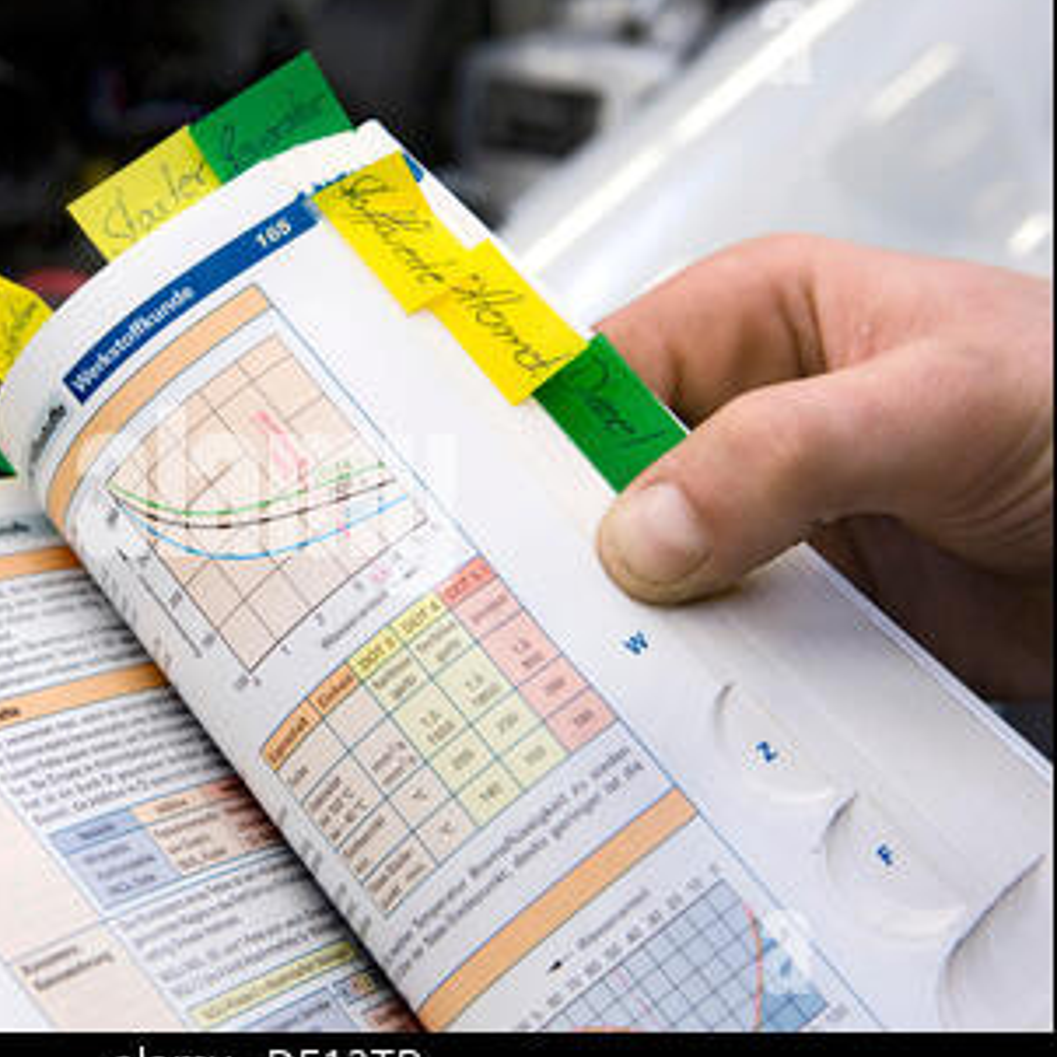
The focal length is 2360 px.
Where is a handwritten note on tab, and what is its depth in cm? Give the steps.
Position in the image: (505, 323)
Endpoints: (460, 271), (551, 376)
Span in pixels = sqrt((551 - 460)^2 + (376 - 271)^2) = 139 px
Real span ≈ 2.4 cm
Distance = focal length * real span / span in pixels = 2360 * 2.4 / 139 = 40.7 cm
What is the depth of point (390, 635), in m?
0.398
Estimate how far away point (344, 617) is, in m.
0.401
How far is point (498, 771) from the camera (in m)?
0.393
